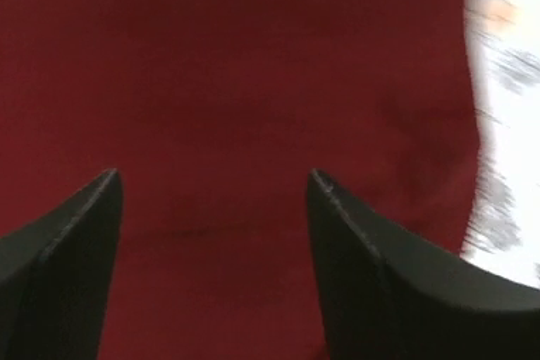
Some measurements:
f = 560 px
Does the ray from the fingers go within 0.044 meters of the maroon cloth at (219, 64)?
Yes.
